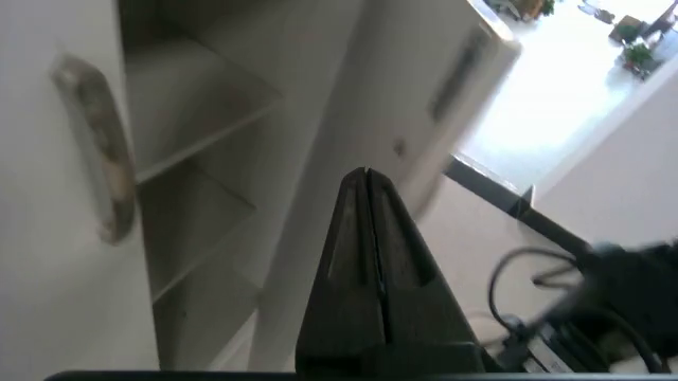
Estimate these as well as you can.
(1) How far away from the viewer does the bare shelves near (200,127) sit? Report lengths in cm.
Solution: Approximately 37.7 cm.
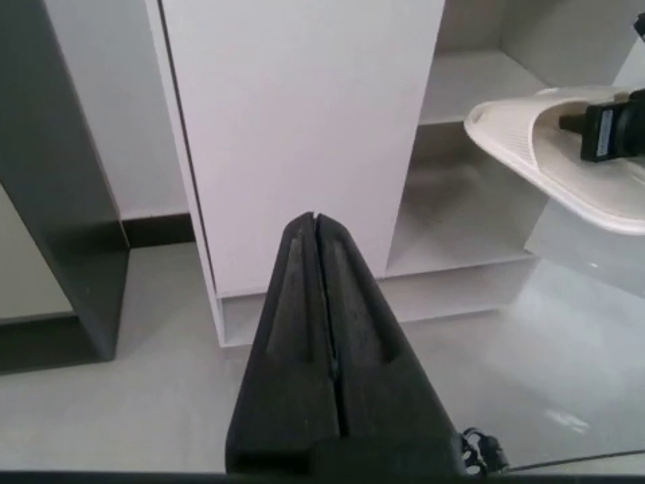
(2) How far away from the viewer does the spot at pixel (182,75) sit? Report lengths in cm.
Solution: Approximately 39.5 cm.
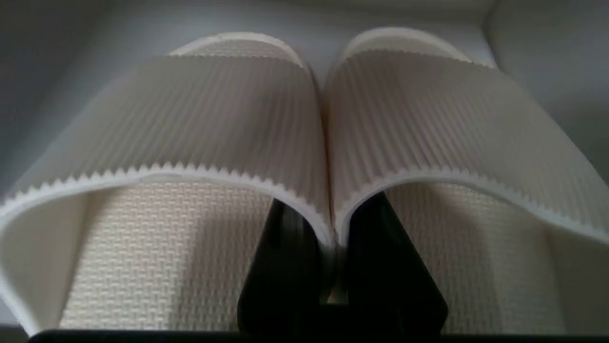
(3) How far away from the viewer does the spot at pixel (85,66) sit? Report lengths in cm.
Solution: Approximately 19.5 cm.
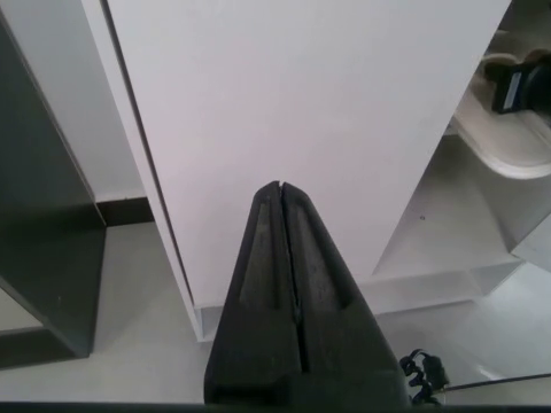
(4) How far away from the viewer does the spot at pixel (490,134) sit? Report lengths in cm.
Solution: Approximately 40.9 cm.
